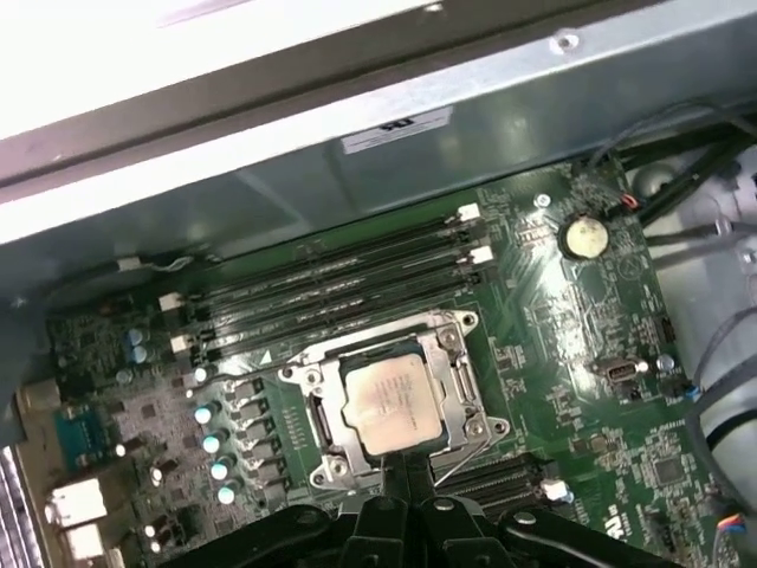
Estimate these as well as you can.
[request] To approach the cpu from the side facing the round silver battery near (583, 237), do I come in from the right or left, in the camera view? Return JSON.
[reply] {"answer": "right"}
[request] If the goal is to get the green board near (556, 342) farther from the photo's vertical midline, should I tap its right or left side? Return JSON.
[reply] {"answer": "left"}
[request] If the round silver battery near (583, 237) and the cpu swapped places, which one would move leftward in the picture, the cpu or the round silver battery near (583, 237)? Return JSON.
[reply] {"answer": "the round silver battery"}
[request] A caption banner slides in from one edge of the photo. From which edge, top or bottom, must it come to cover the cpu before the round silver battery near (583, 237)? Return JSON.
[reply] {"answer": "bottom"}
